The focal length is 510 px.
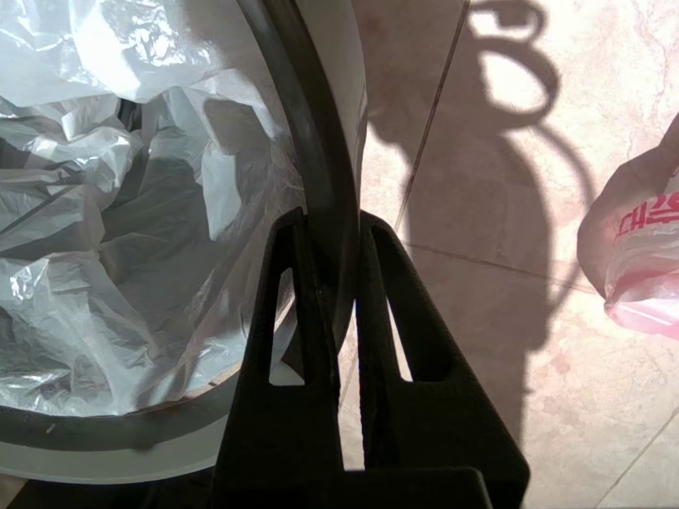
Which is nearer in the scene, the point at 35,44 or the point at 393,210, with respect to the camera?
the point at 35,44

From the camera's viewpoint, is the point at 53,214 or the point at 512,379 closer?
the point at 53,214

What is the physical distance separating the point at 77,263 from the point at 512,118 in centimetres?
31.0

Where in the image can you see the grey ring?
(331, 157)

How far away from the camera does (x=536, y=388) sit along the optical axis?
1.648ft

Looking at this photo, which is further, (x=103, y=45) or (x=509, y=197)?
(x=509, y=197)

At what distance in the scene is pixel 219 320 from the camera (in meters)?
0.169

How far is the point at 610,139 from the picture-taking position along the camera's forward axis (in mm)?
374

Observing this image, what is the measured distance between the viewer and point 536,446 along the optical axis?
1.783 feet

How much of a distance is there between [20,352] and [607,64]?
0.378m

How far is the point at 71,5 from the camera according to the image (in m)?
0.139

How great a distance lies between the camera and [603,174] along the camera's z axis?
38.7 centimetres

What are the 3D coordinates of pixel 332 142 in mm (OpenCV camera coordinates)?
(-2, -23, 104)

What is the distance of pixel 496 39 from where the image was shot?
1.140 ft

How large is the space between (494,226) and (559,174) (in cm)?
6.1

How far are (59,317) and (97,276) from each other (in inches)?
0.79

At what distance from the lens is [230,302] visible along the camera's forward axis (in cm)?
17.0

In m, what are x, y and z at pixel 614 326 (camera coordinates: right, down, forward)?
(0.234, 0.061, 0.455)
